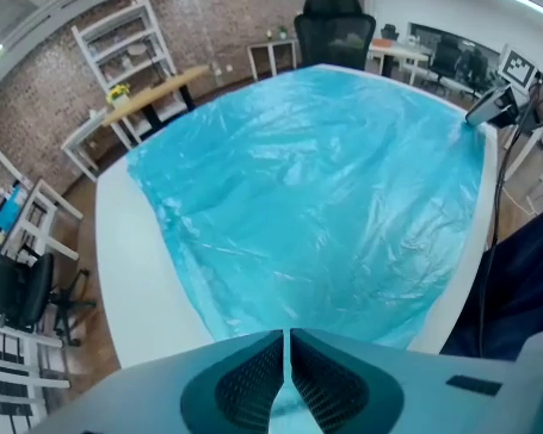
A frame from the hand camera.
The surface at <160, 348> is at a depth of twelve centimetres.
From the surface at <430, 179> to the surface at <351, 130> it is fourteen centimetres.
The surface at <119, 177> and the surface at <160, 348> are thirty-five centimetres apart.
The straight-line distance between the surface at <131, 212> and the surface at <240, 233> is eighteen centimetres.
